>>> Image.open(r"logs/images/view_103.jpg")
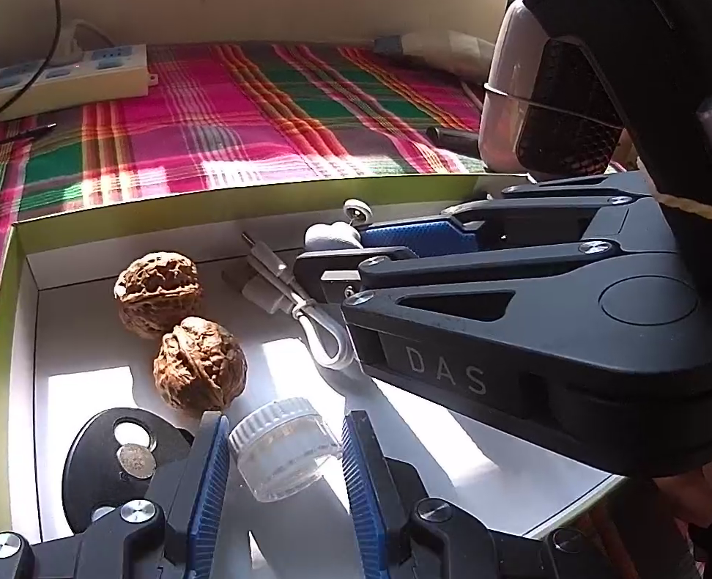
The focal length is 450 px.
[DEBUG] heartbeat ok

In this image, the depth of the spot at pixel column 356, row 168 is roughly 0.260 meters.
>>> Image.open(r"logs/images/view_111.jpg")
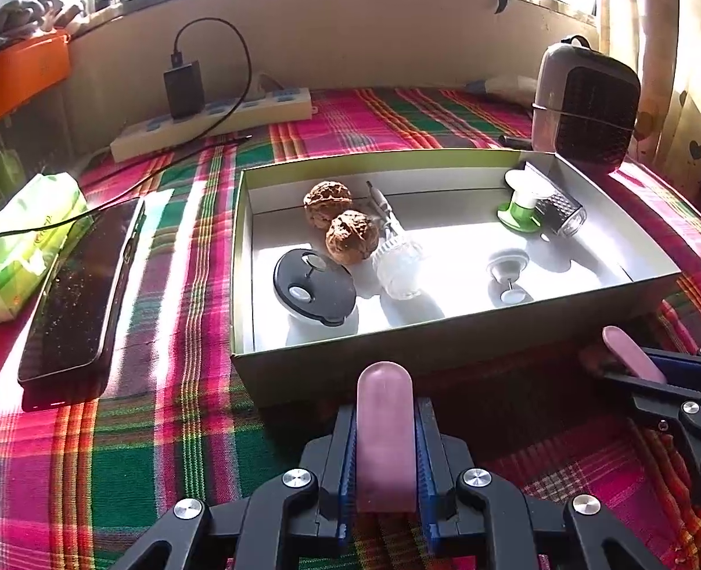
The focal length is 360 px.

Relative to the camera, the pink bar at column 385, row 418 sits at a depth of 0.100 meters.
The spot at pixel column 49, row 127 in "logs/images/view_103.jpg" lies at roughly 0.240 meters from the camera.
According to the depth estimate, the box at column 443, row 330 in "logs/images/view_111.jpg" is 0.123 meters from the camera.
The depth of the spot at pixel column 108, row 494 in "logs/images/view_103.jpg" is 0.087 meters.
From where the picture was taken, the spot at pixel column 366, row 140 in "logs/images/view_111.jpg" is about 0.325 meters away.
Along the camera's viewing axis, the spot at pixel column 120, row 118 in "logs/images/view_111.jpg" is 0.421 meters out.
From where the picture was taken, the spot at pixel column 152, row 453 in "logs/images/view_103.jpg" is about 0.103 meters away.
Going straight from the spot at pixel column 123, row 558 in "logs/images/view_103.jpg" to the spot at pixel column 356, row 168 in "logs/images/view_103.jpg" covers 0.237 meters.
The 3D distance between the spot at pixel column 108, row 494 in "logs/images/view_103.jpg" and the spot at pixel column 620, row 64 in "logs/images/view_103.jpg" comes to 0.131 meters.
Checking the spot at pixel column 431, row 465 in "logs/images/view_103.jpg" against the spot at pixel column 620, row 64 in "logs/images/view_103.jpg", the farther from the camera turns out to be the spot at pixel column 431, row 465 in "logs/images/view_103.jpg".
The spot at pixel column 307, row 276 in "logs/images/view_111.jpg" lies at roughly 0.162 meters from the camera.
